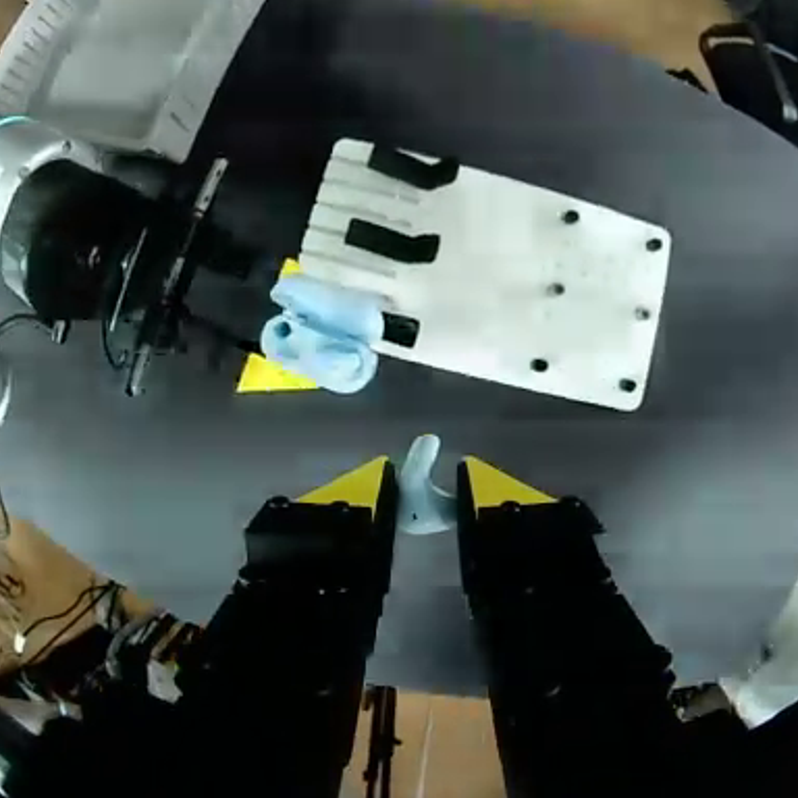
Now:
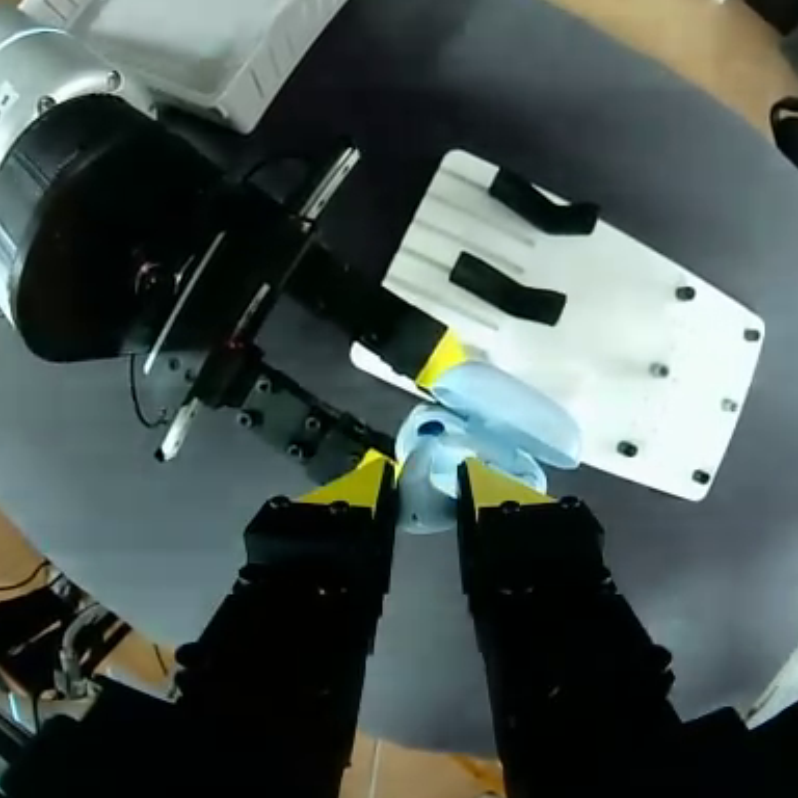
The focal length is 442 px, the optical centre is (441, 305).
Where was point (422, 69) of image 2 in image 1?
[311, 79]
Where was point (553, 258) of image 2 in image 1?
[437, 210]
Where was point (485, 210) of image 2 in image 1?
[372, 182]
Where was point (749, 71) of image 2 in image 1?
[675, 9]
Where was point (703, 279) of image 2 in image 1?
[590, 202]
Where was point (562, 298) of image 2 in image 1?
[436, 238]
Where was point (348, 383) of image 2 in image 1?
hidden
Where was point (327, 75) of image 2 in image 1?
[236, 102]
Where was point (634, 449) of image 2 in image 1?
[545, 365]
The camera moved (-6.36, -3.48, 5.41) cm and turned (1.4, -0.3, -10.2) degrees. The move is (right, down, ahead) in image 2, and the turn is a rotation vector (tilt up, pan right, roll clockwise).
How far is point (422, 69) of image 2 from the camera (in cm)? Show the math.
Same point in image 1: (311, 79)
Lens distortion: too large to triangulate
Depth by eye ≈ 29.8 cm
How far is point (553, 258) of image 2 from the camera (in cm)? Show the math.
Same point in image 1: (437, 210)
Lens distortion: small
Corrected for the turn = (437, 210) rotated by (-1.4, 0.3, 10.2) degrees = (455, 222)
Shift in x = 455 − 553 = -98 px
Pixels from centre = 455 − 441 = 14 px
Depth = (focal length × move right − pixels from centre × move ahead) ÷ shift = (442 × (-6.36) − 14 × 5.41) ÷ (-98) = (-2811.12 − 75.74) ÷ (-98) = -2886.86 ÷ (-98) = 29.5 cm
